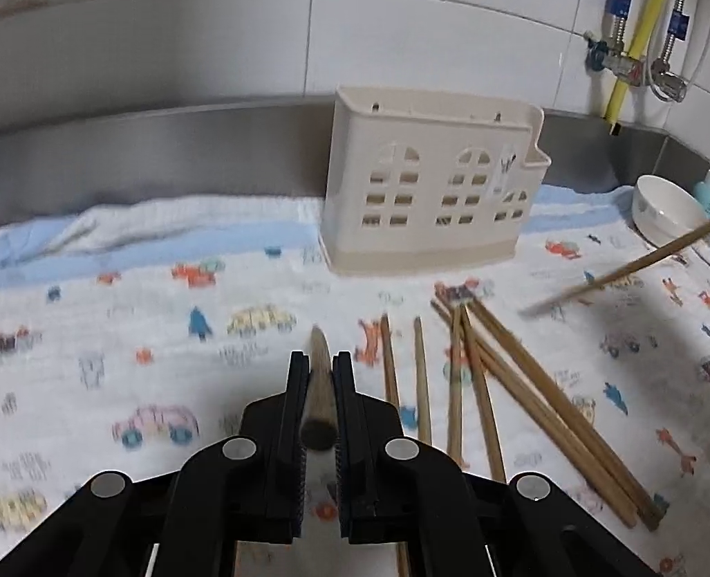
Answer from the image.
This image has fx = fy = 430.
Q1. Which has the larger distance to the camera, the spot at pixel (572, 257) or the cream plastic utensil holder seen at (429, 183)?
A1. the spot at pixel (572, 257)

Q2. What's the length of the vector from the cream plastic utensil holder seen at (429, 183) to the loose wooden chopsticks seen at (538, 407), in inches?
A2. approximately 7.1 inches

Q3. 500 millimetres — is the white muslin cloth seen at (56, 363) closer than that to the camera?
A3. yes

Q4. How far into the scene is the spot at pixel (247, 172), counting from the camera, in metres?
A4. approximately 0.368 metres

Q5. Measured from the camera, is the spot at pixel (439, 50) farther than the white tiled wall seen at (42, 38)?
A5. yes

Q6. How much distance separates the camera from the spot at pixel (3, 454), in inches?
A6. approximately 7.2 inches

